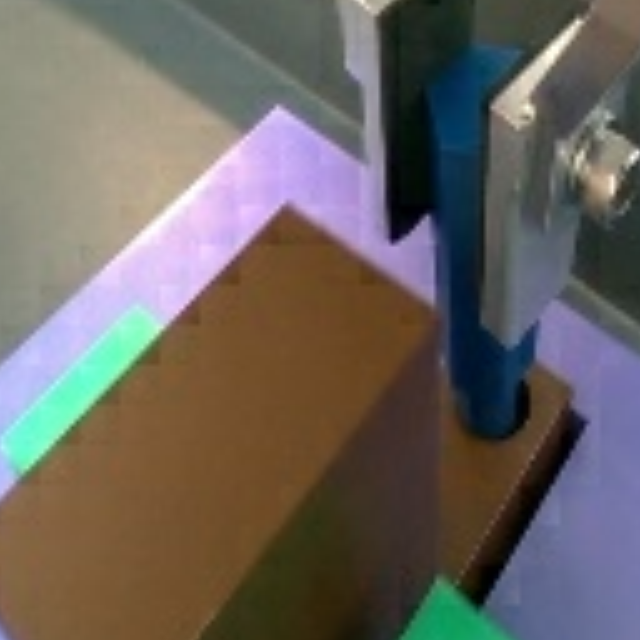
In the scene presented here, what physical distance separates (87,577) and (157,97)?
295mm

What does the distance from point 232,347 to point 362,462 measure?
0.067 feet

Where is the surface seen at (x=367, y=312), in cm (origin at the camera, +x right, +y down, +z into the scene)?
(0.7, -0.1, 10.8)

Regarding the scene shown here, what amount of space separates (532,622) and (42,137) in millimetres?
269

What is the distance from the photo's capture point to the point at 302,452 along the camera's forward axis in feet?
0.308

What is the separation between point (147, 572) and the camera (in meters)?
0.087

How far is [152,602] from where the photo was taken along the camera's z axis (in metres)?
0.085

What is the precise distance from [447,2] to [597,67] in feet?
0.124

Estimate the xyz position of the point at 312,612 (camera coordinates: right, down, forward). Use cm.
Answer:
(-0.1, 2.9, 10.1)

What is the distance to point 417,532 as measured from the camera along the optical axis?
120 millimetres

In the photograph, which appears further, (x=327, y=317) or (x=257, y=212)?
(x=257, y=212)

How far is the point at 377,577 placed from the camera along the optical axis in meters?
0.114

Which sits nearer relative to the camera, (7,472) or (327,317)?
(327,317)

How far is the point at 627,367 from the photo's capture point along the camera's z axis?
0.203 m

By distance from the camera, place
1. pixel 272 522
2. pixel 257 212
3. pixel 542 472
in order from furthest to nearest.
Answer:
pixel 257 212, pixel 542 472, pixel 272 522

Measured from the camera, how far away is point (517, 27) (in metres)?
0.285

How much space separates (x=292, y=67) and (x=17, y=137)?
11.8 cm

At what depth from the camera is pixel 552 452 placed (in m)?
0.188

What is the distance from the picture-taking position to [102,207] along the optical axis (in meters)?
0.328

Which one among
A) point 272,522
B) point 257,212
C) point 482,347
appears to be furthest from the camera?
point 257,212

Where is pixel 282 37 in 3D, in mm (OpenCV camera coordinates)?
(-15, -94, 363)

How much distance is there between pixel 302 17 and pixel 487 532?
0.230m
